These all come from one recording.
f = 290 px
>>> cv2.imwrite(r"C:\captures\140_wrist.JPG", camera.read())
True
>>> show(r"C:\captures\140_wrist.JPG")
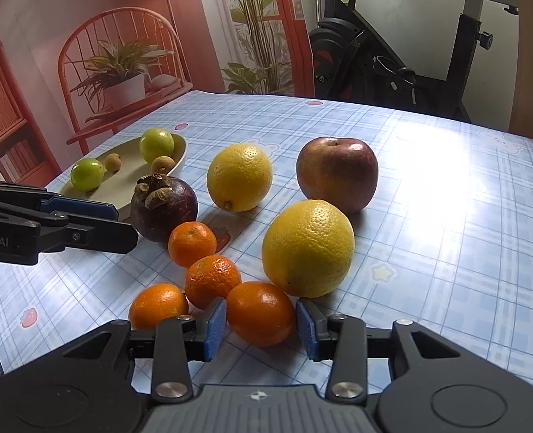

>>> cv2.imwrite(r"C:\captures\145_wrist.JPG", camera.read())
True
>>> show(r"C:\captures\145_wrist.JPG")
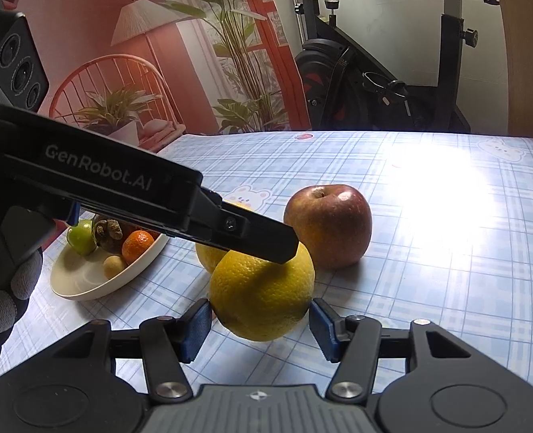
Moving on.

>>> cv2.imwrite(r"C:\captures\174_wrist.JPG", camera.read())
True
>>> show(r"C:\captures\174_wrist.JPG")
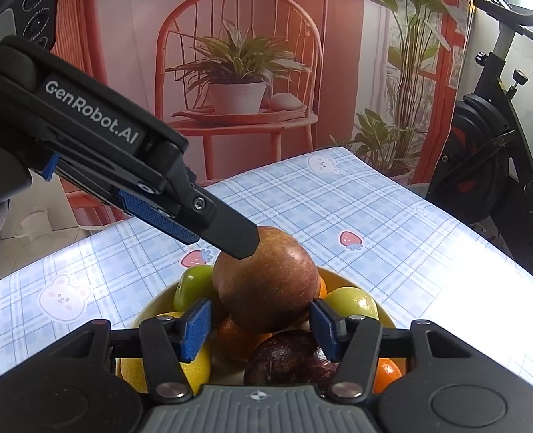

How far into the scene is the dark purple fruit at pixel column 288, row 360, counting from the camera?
About 12.3 cm from the camera.
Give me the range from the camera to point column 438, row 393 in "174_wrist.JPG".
Approximately 5.0 cm.
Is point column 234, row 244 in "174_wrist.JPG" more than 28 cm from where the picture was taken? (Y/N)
N
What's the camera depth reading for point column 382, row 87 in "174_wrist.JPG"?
Point column 382, row 87 in "174_wrist.JPG" sits about 81.7 cm away.
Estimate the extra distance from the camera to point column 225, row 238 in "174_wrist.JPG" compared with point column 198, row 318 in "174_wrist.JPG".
About 3.3 cm.
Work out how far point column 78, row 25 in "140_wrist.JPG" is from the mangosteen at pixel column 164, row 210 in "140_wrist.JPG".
Around 91.8 cm, point to point.
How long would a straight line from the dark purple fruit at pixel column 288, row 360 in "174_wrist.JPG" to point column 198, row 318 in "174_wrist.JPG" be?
About 4.5 cm.
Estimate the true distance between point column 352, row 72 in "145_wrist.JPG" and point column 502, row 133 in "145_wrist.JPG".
My estimate is 64.9 cm.
